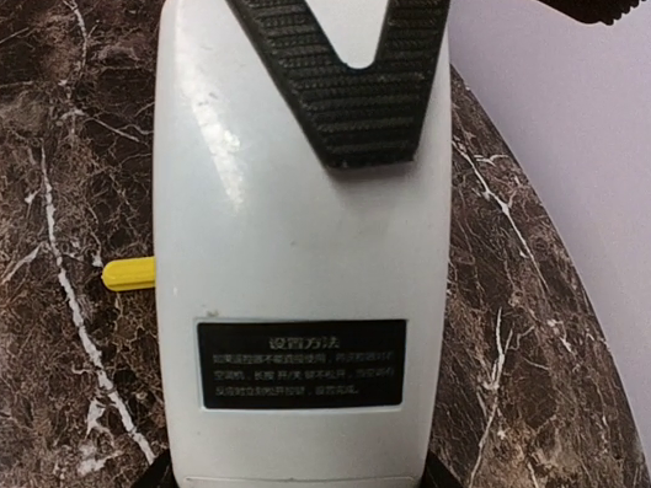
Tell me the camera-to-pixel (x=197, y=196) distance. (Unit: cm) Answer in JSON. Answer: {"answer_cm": 6.7}
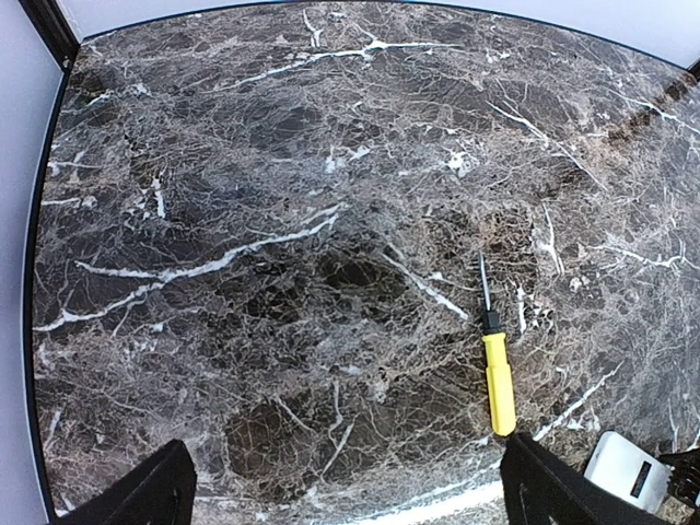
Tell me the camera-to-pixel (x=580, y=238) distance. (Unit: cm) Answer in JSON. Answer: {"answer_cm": 32.0}
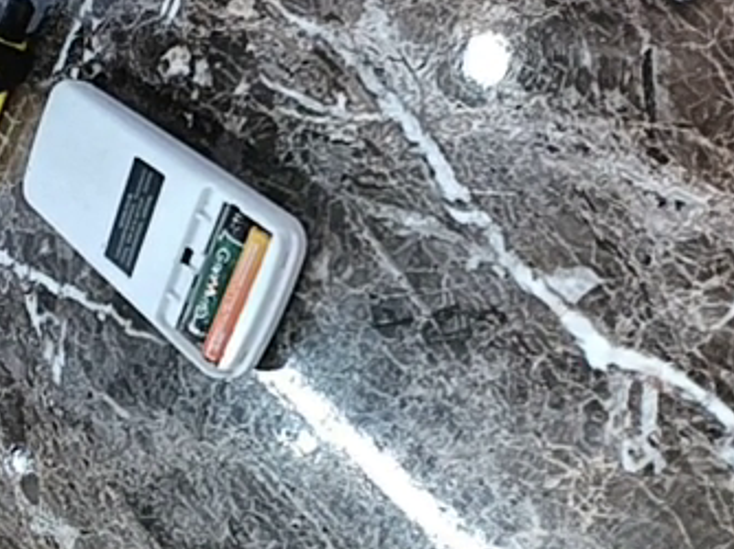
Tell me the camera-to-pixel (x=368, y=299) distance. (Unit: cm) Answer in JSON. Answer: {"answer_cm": 20.8}
